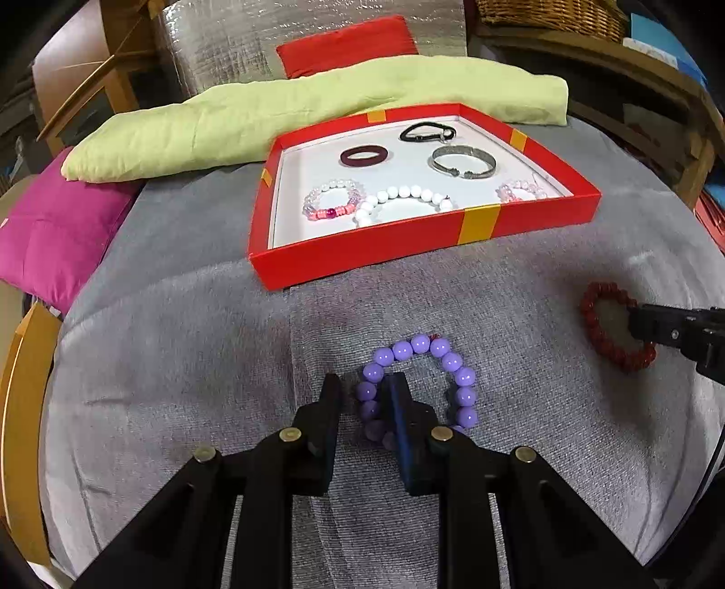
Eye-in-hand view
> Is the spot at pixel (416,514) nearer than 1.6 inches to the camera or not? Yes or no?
no
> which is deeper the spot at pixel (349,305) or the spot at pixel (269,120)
the spot at pixel (269,120)
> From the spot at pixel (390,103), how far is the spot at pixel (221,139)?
about 9.3 inches
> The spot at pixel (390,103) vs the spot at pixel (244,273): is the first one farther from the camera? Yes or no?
yes
